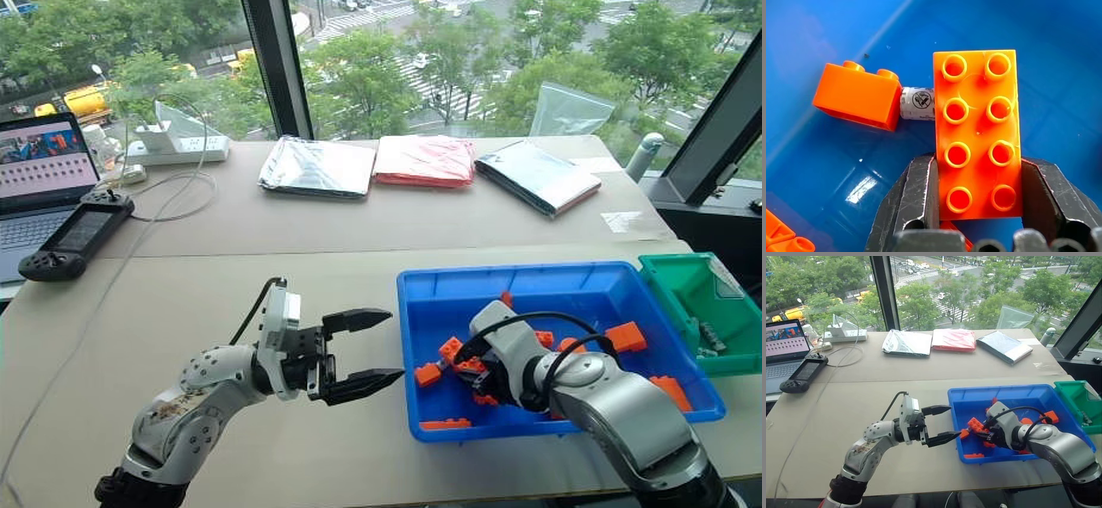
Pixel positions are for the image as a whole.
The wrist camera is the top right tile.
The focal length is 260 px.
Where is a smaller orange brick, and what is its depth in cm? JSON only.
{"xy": [860, 95], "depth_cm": 11.2}
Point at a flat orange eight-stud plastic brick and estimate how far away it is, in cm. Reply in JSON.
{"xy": [978, 134], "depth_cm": 9.2}
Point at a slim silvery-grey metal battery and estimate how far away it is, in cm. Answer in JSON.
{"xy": [916, 103], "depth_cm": 11.6}
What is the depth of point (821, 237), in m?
0.116
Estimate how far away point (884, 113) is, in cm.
11.2
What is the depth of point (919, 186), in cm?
7.2
